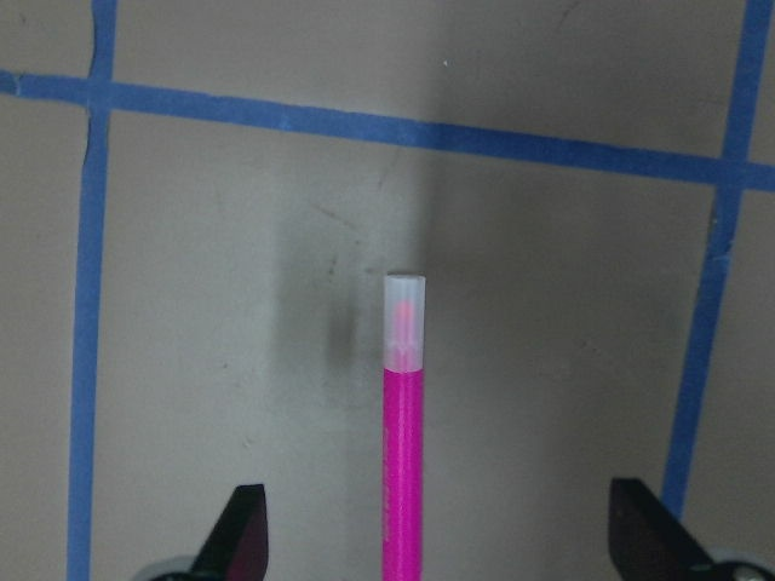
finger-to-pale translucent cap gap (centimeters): 6.8
